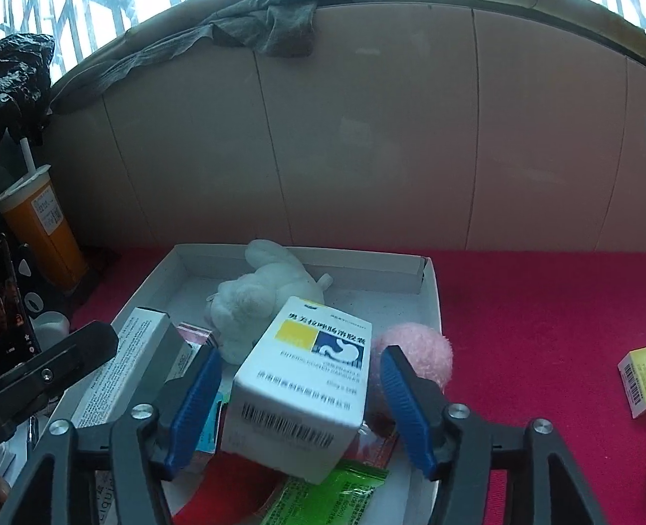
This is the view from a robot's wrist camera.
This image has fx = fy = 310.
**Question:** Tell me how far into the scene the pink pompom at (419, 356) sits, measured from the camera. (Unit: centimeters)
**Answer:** 14.5

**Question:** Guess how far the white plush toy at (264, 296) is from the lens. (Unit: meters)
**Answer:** 0.211

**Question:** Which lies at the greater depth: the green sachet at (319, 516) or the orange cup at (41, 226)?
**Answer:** orange cup

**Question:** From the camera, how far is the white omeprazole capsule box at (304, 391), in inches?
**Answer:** 4.0

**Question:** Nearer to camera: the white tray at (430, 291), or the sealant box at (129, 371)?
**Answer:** sealant box

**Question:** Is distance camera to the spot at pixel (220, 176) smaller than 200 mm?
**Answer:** nope

